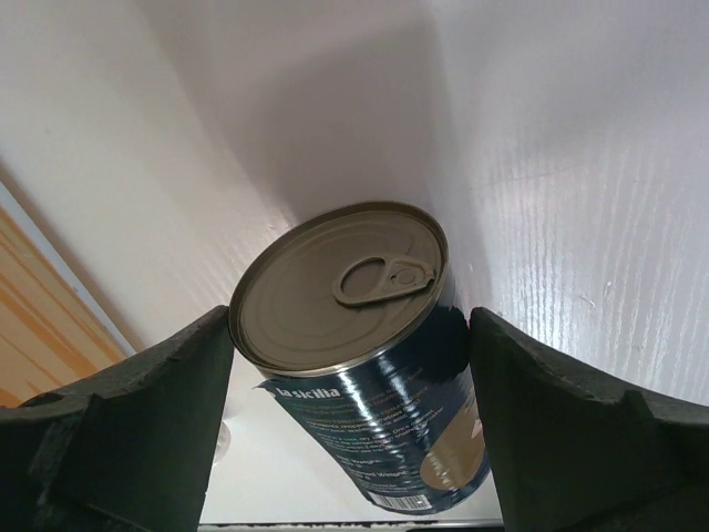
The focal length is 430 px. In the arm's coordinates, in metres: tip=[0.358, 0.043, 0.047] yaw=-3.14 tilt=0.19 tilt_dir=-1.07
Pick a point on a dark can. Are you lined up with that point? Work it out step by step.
Dark can: pixel (348, 320)
Spot straight below the gripper: (352, 314)
Gap right in the image ≈ 0.001 m
Gap up in the image ≈ 0.020 m
Image right, in the arm's axes = (cos(yaw), sin(yaw)) = (cos(-3.14), sin(-3.14)) = (-1.000, -0.002)
Image up, in the arm's axes = (-sin(yaw), cos(yaw)) = (0.002, -1.000)
Move = gap right × image right + gap up × image up = 0.001 × (-1.000, -0.002) + 0.020 × (0.002, -1.000) = (-0.001, -0.020) m
New position = tip + move = (0.358, 0.043) + (-0.001, -0.020) = (0.357, 0.023) m
Distance to move = √((-0.001)² + (-0.020)²) = 0.02002 m
Lined up (within 0.02 m)? 0.02002 ≥ 0.02, so no
